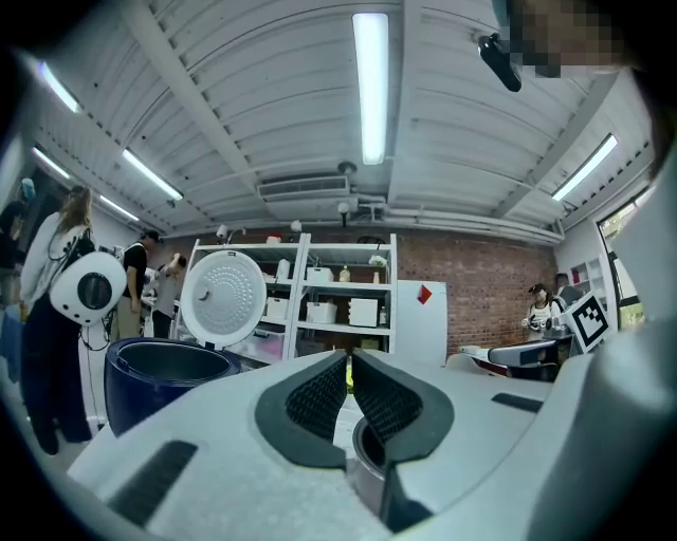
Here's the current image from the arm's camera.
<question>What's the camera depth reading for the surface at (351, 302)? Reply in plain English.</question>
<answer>I'd say 1.51 meters.</answer>
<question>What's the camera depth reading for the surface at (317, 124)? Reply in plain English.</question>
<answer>I'd say 1.28 meters.</answer>
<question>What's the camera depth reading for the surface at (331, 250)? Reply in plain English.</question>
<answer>I'd say 1.78 meters.</answer>
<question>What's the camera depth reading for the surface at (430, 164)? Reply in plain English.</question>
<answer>I'd say 1.60 meters.</answer>
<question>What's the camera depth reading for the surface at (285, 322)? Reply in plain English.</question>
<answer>I'd say 1.48 meters.</answer>
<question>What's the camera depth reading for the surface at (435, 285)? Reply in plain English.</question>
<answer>I'd say 1.48 meters.</answer>
